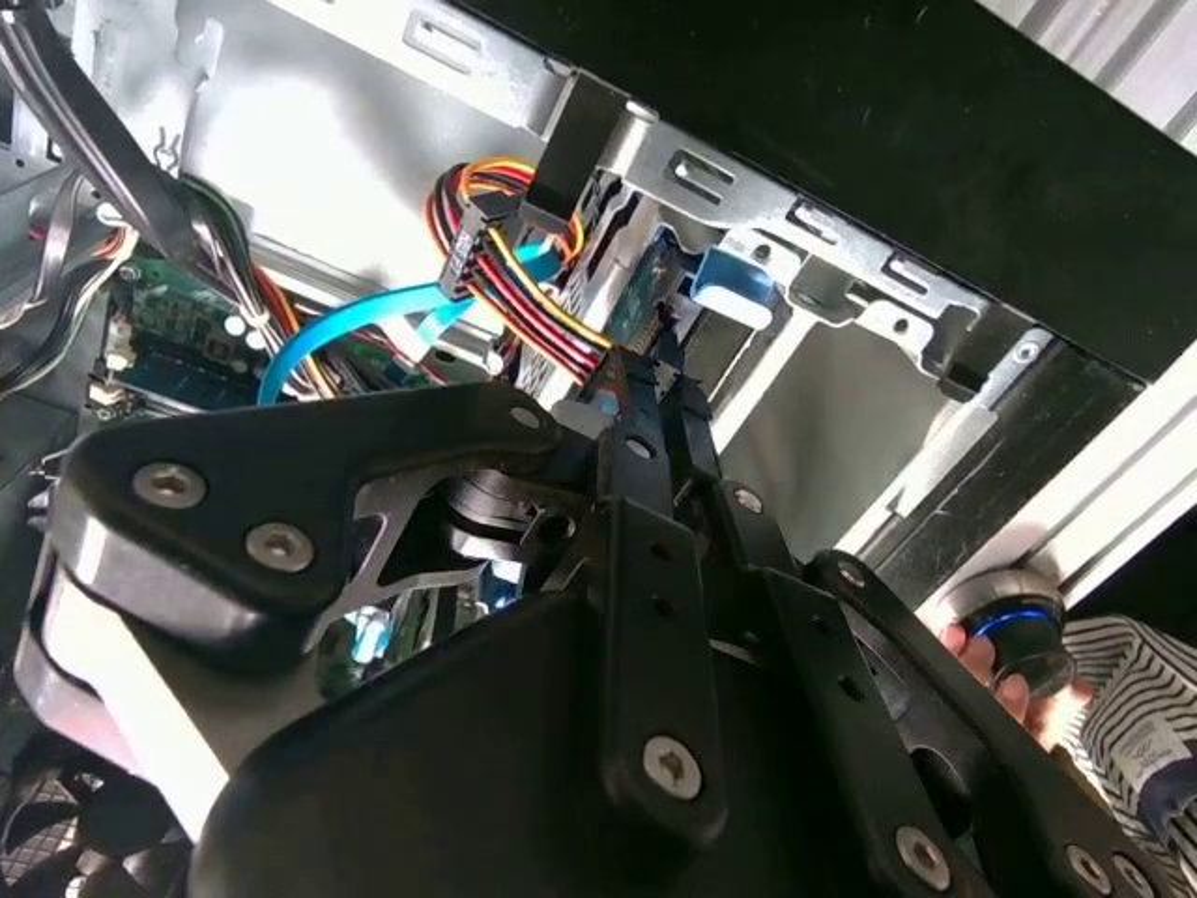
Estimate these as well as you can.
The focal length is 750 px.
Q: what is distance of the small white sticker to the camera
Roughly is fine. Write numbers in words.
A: six hundred forty-six millimetres
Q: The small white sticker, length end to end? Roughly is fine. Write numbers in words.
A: fifty-nine millimetres
